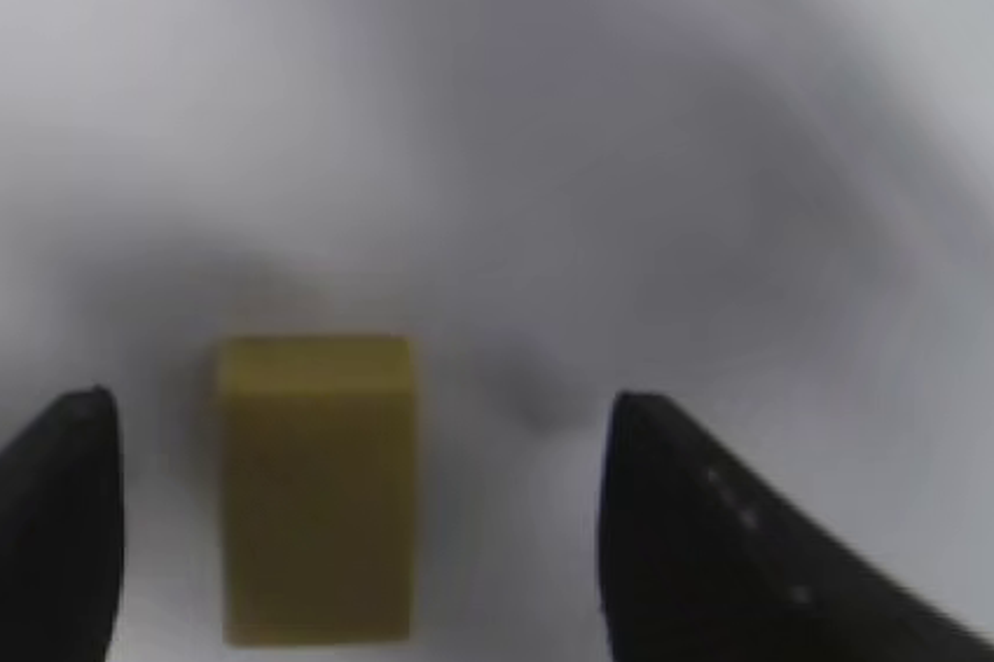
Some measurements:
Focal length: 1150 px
Q1. Looking at the picture, what's the actual width of the small mustard-yellow rectangular eraser block?
A1. approximately 0.021 metres

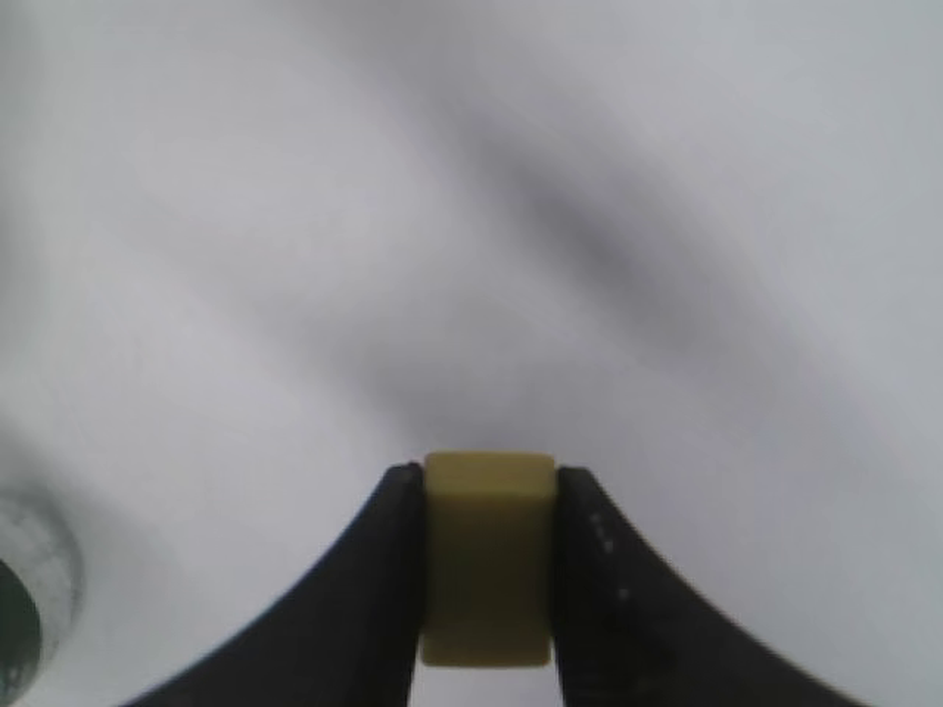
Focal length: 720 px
Q2. Looking at the picture, what's the actual width of the eraser?
A2. approximately 0.018 metres

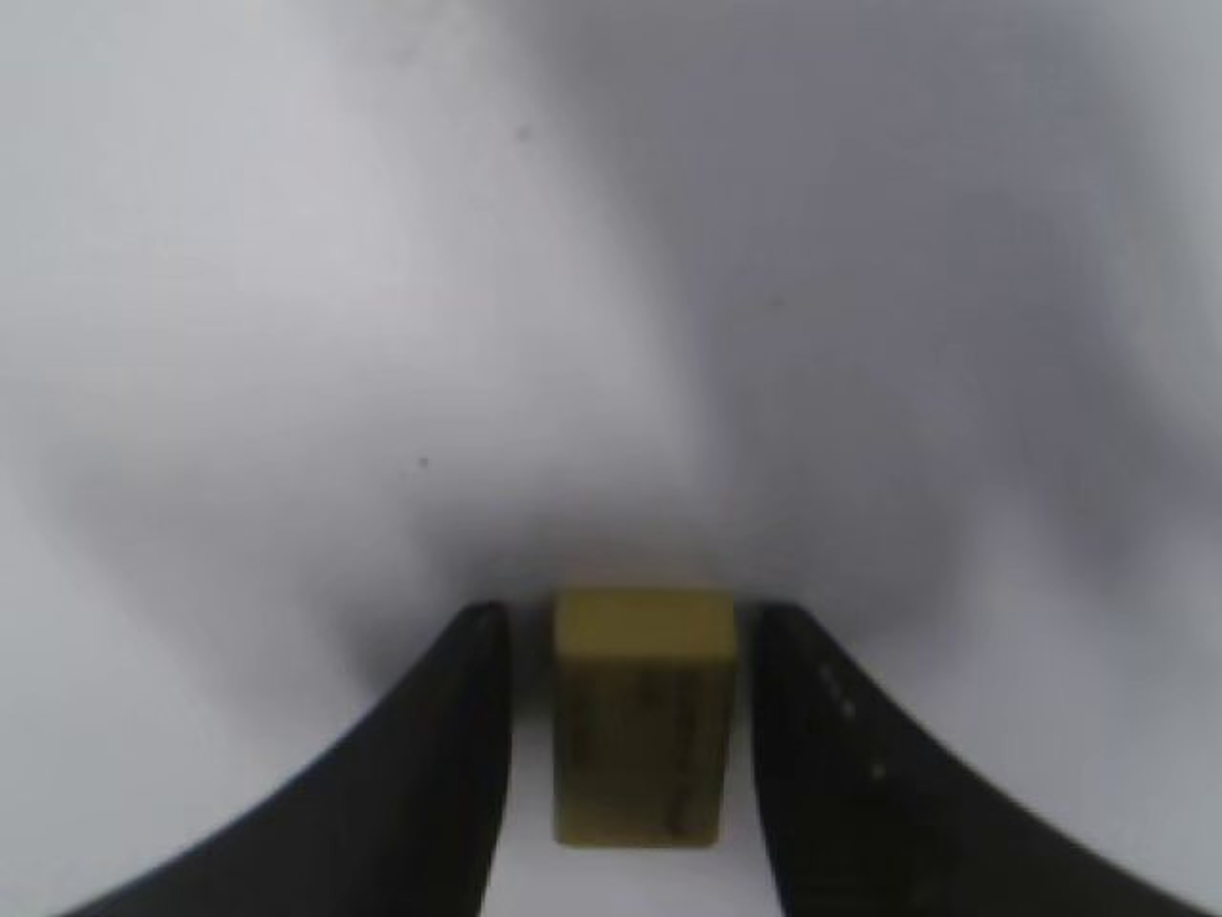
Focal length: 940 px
Q3. Looking at the picture, what's the actual width of the small yellow eraser?
A3. approximately 0.021 metres

